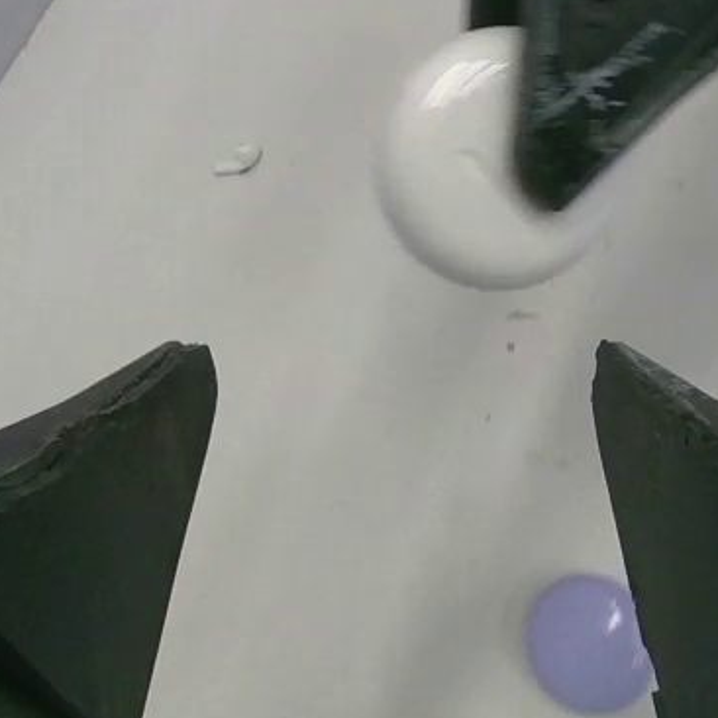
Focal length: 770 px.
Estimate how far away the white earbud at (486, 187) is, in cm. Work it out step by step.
True size ~ 4.4 cm
Edges: (424, 65), (536, 283)
Size in the image = sqrt((536 - 424)**2 + (283 - 65)**2) = 245 px
Distance = focal length * true size / size in the image = 770 * 4.4 / 245 = 13.8 cm
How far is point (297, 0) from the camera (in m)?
0.515
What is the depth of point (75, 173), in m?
0.526
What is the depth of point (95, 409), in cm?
10.6
